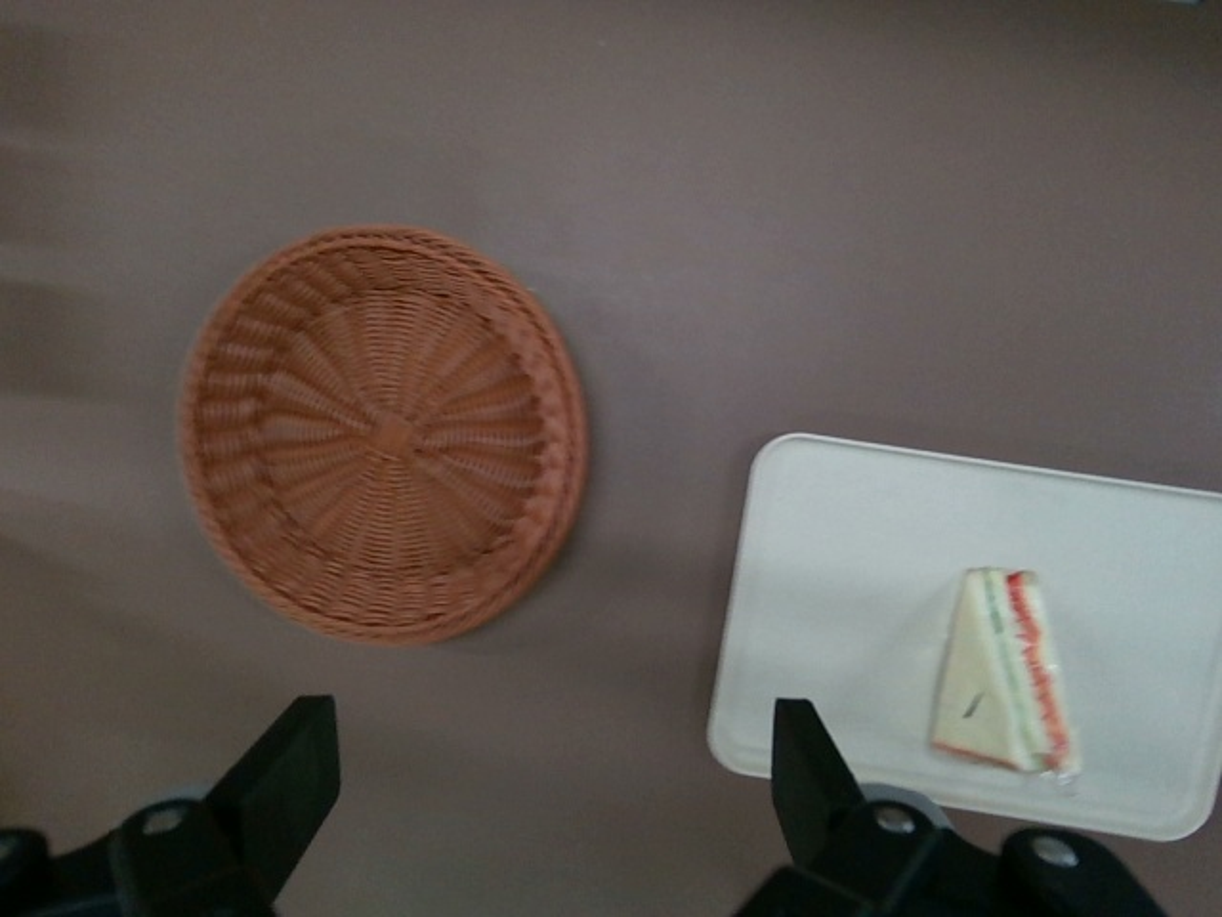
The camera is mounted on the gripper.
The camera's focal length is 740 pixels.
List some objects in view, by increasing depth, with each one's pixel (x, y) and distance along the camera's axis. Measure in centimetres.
- white plastic tray: [852, 556]; 55.3 cm
- brown wicker basket: [384, 438]; 55.5 cm

